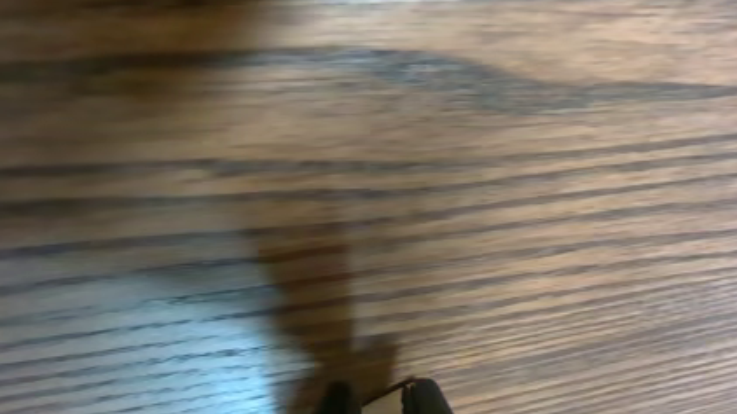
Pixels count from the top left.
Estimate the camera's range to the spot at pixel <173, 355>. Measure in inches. 3.5 in.
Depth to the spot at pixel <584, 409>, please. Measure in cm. 13.9 cm.
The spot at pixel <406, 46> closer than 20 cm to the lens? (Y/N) Y.
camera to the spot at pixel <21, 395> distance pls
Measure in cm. 8.4 cm.
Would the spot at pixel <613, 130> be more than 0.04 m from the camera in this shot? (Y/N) Y.
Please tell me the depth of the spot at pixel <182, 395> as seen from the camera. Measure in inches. 3.7 in.
